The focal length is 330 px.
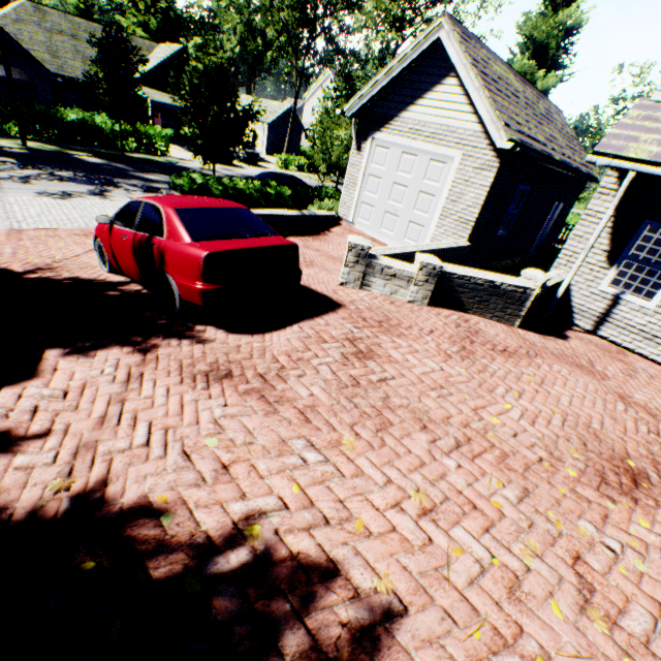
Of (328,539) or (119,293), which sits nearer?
(328,539)

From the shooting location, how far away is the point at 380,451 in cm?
323

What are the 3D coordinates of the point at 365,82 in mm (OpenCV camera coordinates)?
(1929, -13845, 18422)

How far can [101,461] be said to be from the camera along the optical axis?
266 cm

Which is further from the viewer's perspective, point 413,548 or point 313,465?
point 313,465

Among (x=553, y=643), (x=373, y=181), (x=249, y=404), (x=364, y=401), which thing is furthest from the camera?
(x=373, y=181)

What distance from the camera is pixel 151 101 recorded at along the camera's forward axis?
88.7 ft

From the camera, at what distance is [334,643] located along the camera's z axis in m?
1.95

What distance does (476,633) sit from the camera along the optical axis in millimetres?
2131

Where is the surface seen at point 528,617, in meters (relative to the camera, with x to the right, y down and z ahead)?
(1.36, 1.97, 2.27)

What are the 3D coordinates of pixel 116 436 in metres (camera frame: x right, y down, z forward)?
(-1.88, 0.93, 2.89)

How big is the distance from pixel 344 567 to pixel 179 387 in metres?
2.34

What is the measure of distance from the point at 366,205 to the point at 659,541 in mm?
11102

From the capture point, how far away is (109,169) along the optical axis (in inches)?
696

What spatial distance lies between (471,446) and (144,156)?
1066 inches

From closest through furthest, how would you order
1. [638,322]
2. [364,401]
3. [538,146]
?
[364,401]
[638,322]
[538,146]

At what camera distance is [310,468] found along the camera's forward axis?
2.91m

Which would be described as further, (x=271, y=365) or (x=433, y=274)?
(x=433, y=274)

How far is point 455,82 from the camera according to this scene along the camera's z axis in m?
8.86

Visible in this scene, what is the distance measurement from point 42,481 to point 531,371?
6.06 metres

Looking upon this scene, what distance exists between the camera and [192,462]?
2734 mm

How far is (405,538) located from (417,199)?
9.99m

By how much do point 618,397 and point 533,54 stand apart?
23.3 meters
